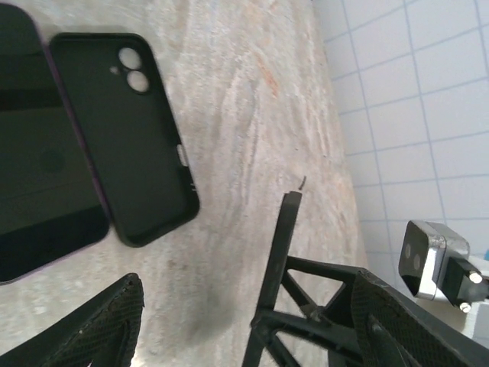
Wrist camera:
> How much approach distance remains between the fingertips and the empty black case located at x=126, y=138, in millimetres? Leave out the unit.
140
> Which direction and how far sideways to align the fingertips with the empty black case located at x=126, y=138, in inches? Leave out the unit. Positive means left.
3.5
